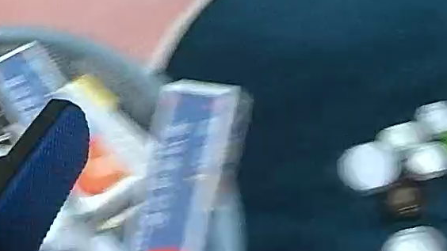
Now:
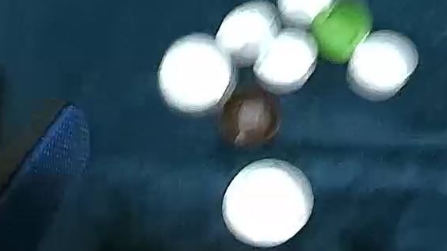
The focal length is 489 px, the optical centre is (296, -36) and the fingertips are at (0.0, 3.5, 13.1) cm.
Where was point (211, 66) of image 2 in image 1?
[378, 162]
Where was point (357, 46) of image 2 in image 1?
out of view
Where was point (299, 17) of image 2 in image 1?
[436, 131]
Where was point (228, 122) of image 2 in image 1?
[388, 200]
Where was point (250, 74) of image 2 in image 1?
[404, 170]
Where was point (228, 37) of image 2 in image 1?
[386, 142]
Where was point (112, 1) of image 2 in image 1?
[295, 105]
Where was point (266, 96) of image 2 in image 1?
[416, 185]
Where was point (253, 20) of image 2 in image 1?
[404, 132]
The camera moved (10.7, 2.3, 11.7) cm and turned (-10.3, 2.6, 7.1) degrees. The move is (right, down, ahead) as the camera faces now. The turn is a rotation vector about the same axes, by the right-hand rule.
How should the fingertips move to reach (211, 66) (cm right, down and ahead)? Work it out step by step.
Match in image 1: (378, 162)
Lens distortion: too large to triangulate
Estimated depth: about 24.9 cm
Right of the camera = (x - centre x) * depth / focal length = (211 - 296) * 24.9 / 489 = -4.3 cm
Down from the camera = (y - centre y) * depth / focal length = (66 - (-36)) * 24.9 / 489 = 5.2 cm
From the fingertips = (right, down, depth) - fingertips = (-4.3, 5.2, 24.9) - (0.0, 3.5, 13.1) = (-4.3, 1.7, 11.8) cm
Between the fingers? no
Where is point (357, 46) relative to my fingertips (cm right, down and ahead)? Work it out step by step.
Match in image 1: out of view, so can't triangulate
Estimated depth: about 26.7 cm
Right of the camera = (x - centre x) * depth / focal length = (357 - 296) * 26.7 / 489 = 3.3 cm
Down from the camera = (y - centre y) * depth / focal length = (46 - (-36)) * 26.7 / 489 = 4.5 cm
From the fingertips = (right, down, depth) - fingertips = (3.3, 4.5, 26.7) - (0.0, 3.5, 13.1) = (3.3, 1.0, 13.6) cm
Between the fingers? no
